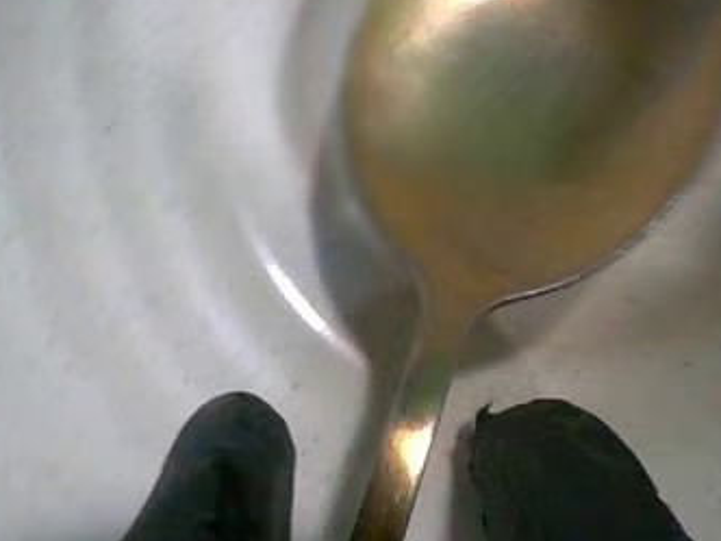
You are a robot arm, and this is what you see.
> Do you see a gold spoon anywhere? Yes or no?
yes
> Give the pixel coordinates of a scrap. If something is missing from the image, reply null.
null
